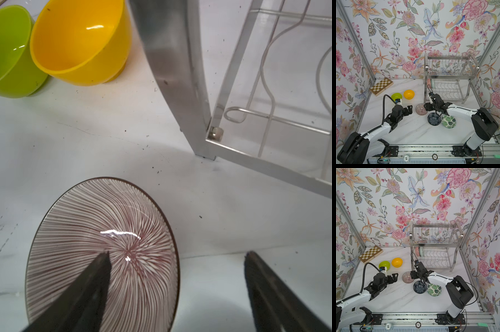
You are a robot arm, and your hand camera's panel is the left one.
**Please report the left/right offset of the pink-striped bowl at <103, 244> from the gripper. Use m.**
left: 0.065m

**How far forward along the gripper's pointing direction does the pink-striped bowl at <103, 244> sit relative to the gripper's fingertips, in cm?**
5.8cm

